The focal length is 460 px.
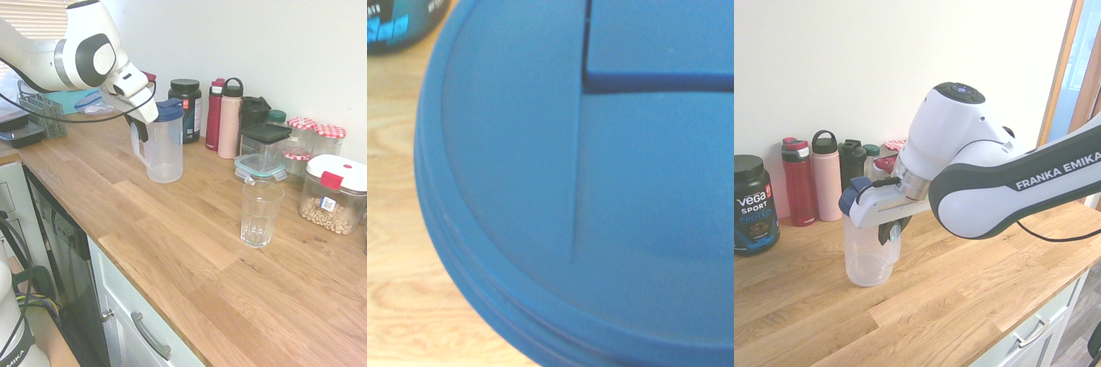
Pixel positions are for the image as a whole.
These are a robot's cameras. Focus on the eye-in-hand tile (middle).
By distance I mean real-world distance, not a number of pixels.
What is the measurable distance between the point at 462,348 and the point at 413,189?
0.12 m

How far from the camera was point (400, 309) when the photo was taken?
31.0 cm

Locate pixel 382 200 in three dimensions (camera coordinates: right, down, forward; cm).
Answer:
(-12.5, 1.2, 34.6)

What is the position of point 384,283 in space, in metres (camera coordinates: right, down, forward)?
(-0.114, 0.068, 0.318)

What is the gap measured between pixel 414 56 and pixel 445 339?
0.24 meters

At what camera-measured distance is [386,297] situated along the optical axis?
0.31 m

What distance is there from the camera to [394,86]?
394 millimetres

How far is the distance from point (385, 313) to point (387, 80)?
0.20 metres

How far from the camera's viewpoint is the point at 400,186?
1.150 ft

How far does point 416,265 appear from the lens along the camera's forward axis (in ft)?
1.06

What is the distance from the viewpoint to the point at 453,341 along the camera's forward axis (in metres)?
0.30

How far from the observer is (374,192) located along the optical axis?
0.35m

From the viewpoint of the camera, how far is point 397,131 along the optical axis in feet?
1.22

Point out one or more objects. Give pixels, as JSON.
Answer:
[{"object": "dark protein tub", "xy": [372, 27]}]
